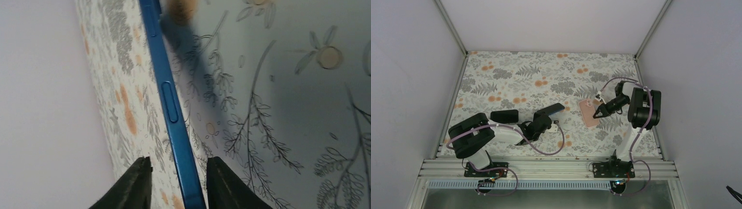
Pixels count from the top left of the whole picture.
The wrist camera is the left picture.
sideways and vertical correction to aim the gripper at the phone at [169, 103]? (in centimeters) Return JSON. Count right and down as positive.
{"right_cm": -0.4, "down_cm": -3.1}

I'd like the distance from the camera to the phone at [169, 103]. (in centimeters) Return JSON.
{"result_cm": 8.6}

